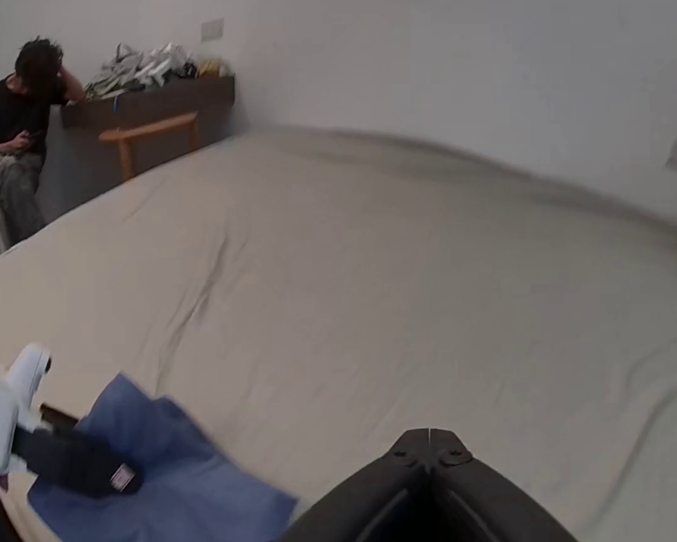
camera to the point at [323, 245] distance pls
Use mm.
The point at [323, 245] lies at roughly 682 mm from the camera.
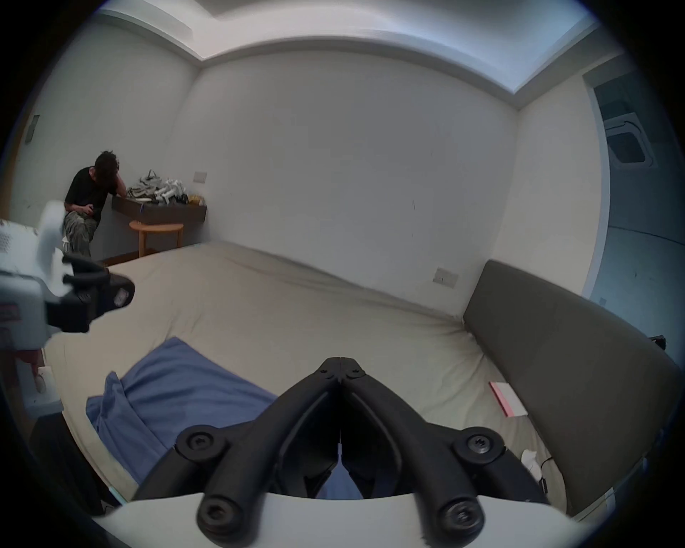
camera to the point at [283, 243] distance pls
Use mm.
The point at [283, 243] lies at roughly 1429 mm from the camera.
